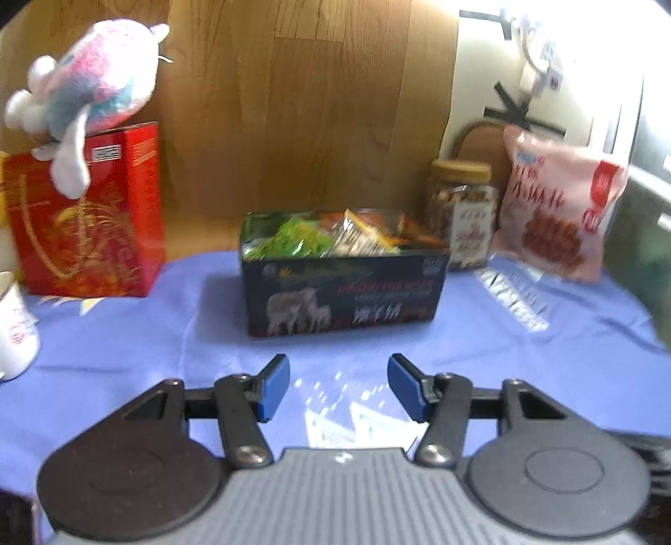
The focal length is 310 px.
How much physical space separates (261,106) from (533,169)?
415 millimetres

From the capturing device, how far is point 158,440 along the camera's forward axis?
5.7cm

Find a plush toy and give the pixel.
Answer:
[88,88]

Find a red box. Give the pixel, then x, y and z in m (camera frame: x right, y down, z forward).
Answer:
[88,214], at (-0.273, -0.079, 0.244)

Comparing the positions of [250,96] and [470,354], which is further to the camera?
[250,96]

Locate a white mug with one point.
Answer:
(14, 331)

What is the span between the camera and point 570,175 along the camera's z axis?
14.72 inches

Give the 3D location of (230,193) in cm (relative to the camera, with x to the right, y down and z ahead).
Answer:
(-15.8, -13.1, 40.2)

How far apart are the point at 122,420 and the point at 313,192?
0.412 metres

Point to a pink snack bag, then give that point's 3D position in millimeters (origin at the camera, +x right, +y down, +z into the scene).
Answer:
(557, 205), at (337, -130, 394)

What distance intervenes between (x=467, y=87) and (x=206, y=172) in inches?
16.06

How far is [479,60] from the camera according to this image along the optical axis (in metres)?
0.358

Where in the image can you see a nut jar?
(461,218)

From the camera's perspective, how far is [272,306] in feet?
0.885

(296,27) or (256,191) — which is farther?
(256,191)

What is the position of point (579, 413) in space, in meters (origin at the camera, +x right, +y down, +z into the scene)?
(0.230, 0.122, 0.221)

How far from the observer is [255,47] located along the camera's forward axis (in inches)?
11.47

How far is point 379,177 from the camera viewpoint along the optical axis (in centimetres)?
44.5

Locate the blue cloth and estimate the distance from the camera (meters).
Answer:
(524,364), 0.270 meters

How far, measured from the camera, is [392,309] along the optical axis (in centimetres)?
30.8

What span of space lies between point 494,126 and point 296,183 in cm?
33.9

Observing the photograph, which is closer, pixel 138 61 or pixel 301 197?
pixel 138 61

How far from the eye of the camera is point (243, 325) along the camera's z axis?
0.957 feet
